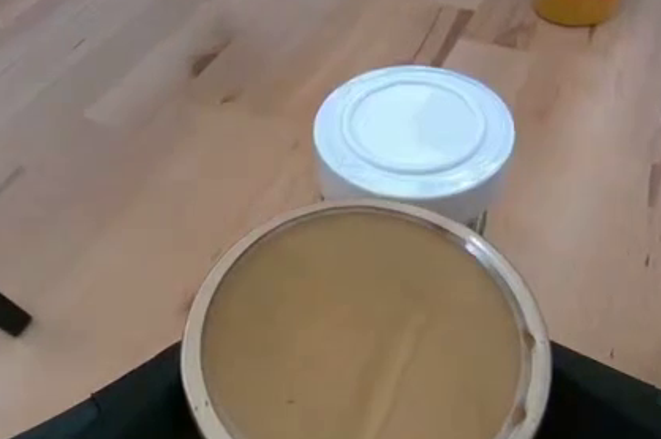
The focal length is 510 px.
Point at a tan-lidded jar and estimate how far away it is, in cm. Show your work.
Location: (287, 395)
Edges: (182, 371), (549, 371)
Apparent size = 549 - 182 = 367 px
Actual size ~ 5.5 cm
Distance from the camera = focal length * actual size / apparent size = 510 * 5.5 / 367 = 7.6 cm
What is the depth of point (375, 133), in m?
0.112
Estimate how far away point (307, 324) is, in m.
0.086
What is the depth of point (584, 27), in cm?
30.3
